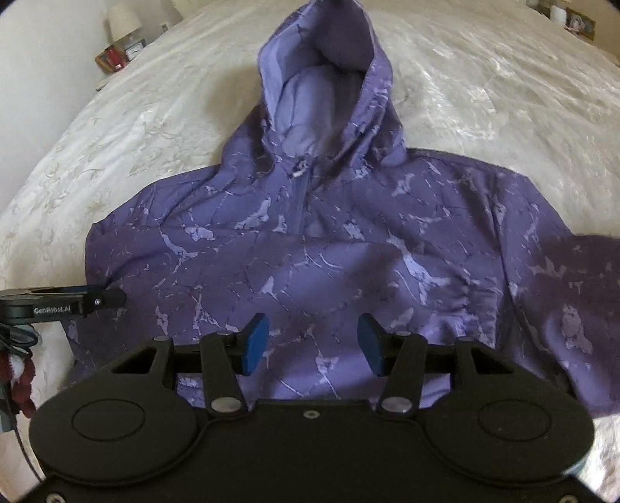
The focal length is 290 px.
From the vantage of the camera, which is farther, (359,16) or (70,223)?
(70,223)

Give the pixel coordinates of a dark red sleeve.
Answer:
[19, 382]

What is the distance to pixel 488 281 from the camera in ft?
0.550

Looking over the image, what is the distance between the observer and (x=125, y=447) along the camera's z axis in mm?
37

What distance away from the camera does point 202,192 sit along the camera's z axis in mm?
256

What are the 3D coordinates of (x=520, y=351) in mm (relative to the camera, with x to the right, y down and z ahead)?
(132, 58, 141)

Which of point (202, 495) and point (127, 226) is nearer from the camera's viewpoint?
point (202, 495)

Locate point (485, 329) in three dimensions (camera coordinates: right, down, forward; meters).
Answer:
(0.108, 0.044, 0.154)

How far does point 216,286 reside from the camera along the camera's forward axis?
20.8 centimetres

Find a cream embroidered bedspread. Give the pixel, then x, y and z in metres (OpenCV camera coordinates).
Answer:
[484,96], at (0.207, -0.199, 0.264)

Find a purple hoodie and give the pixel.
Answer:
[310,231]

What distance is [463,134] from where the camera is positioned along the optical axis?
0.241m

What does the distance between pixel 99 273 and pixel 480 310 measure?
1.103ft

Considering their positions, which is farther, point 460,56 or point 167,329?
point 460,56

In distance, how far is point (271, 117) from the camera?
26.4cm

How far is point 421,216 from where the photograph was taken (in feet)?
0.667

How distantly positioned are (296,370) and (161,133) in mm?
391

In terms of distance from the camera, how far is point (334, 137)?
261 millimetres

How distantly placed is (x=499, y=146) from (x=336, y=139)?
16.4 centimetres

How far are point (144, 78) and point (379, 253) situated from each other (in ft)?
2.391

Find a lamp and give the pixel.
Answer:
(122,23)
